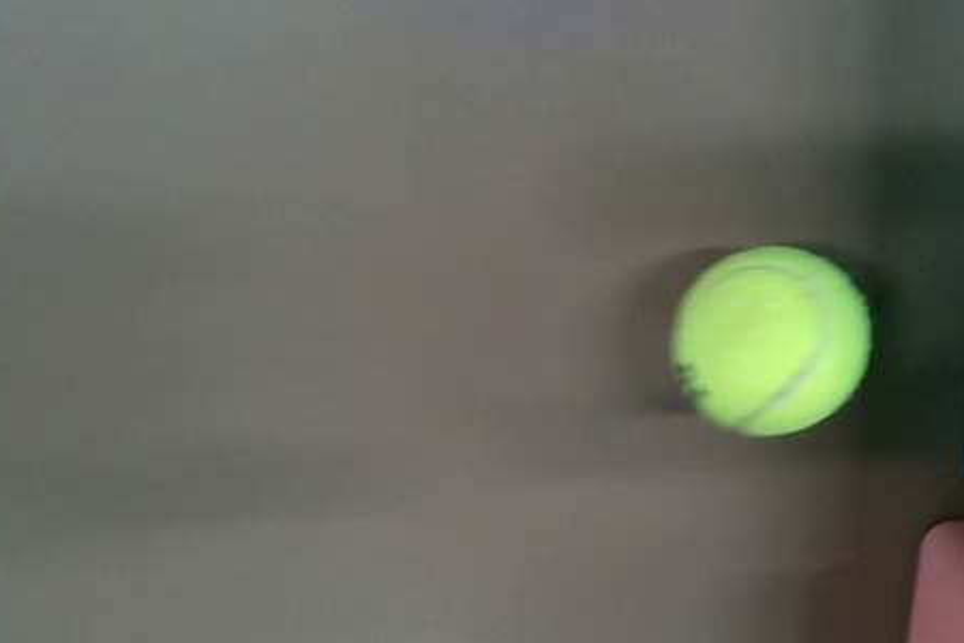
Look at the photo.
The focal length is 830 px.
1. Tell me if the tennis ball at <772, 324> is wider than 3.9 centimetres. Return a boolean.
true
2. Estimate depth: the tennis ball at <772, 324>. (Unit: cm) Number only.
27.8
